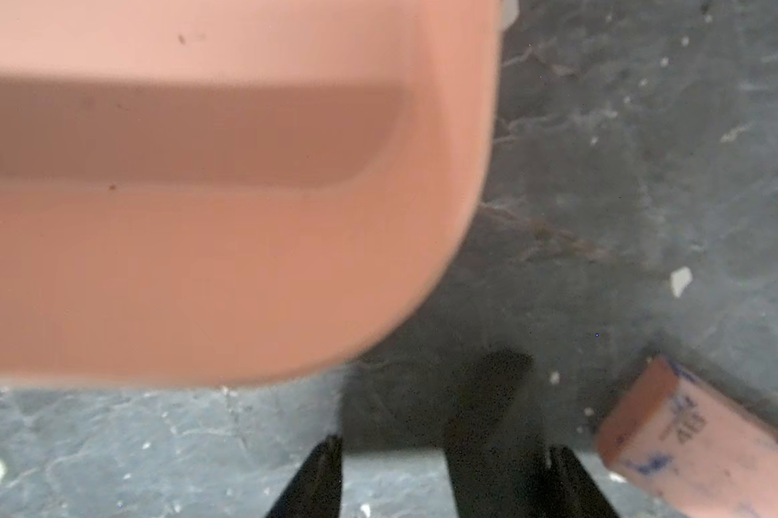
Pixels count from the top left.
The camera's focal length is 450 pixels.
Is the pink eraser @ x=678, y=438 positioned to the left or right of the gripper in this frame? right
